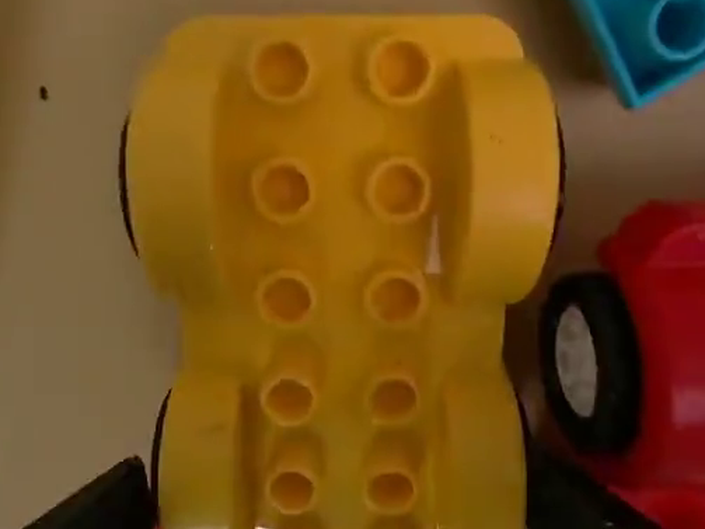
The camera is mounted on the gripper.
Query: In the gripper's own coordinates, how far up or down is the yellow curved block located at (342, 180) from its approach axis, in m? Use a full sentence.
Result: In the end effector's frame, the vertical correction needed to align with the yellow curved block located at (342, 180) is 0.052 m up.
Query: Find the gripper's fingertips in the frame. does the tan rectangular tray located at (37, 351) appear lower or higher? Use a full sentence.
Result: The tan rectangular tray located at (37, 351) is higher in the frame.
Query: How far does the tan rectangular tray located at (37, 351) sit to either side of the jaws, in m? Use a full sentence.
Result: For the fingers to line up with the tan rectangular tray located at (37, 351), the hand should shift 0.062 m to the left.
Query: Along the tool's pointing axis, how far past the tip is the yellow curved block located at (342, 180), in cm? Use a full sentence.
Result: The axial distance from the jaws to the yellow curved block located at (342, 180) is 0.7 cm.
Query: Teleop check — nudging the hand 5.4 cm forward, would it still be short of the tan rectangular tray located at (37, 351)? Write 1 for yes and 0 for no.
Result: 0
